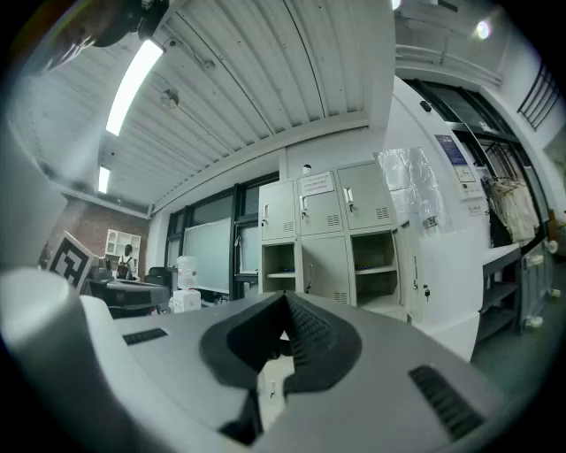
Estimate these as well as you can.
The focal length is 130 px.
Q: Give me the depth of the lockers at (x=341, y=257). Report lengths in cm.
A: The camera is 70.8 cm from the lockers at (x=341, y=257).
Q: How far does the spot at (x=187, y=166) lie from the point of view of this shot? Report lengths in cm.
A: Maybe 209.2 cm.
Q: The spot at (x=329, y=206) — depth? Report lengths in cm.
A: The spot at (x=329, y=206) sits about 80.5 cm away.
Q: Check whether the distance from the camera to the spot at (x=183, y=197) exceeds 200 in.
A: no
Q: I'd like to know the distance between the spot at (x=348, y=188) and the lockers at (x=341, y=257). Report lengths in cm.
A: About 43.1 cm apart.
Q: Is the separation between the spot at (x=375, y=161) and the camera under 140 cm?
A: yes
